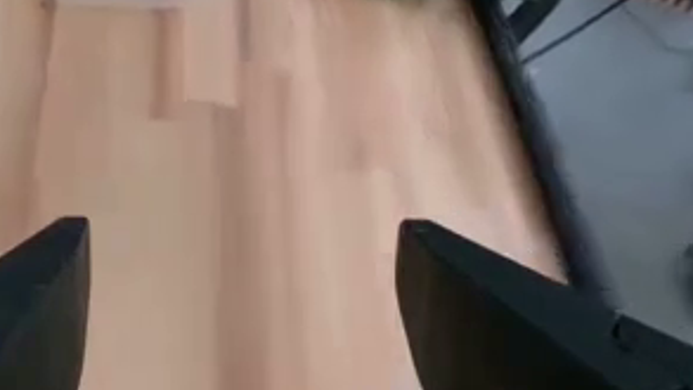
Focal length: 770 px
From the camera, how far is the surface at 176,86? 49.8 cm
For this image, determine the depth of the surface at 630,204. 231.5 cm
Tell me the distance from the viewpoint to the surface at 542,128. 66.8 cm
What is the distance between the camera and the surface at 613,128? 250.2 cm
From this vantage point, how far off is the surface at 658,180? 246.6 cm
